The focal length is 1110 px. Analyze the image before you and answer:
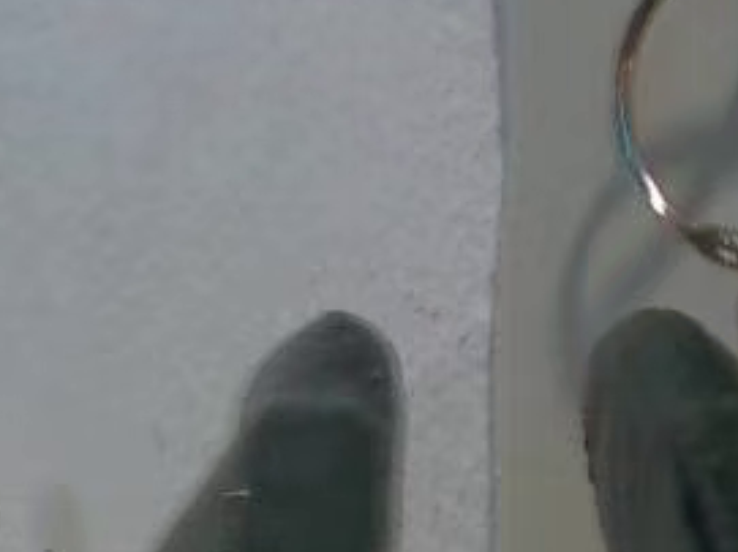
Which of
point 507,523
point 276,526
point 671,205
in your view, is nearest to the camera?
point 276,526

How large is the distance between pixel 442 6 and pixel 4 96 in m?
0.151

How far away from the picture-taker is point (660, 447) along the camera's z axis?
0.256 feet

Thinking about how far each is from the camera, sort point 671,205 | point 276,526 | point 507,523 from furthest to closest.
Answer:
point 507,523
point 671,205
point 276,526

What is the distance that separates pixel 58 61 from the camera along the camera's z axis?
0.266 m

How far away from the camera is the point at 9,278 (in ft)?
0.985

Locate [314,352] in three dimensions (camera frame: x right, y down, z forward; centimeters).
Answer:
(-0.5, 0.6, 9.2)

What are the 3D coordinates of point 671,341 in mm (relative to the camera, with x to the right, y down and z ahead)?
(26, 6, 95)

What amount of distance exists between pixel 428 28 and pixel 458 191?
0.027 metres

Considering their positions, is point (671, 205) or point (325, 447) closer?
point (325, 447)

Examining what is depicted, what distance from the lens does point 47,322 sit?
0.289 metres

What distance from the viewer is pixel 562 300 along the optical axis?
6.68 inches

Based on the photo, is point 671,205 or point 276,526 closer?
point 276,526

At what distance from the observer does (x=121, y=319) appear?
264 millimetres

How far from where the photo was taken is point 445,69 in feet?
0.595

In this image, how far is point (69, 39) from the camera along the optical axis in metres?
0.261

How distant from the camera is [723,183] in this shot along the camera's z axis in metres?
0.144

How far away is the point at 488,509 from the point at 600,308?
0.045m

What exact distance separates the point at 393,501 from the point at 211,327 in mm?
164

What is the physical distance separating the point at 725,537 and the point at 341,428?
2.8cm

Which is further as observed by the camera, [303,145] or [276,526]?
[303,145]

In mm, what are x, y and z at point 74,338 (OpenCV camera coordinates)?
(-74, 15, 280)

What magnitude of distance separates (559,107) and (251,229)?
0.080 m
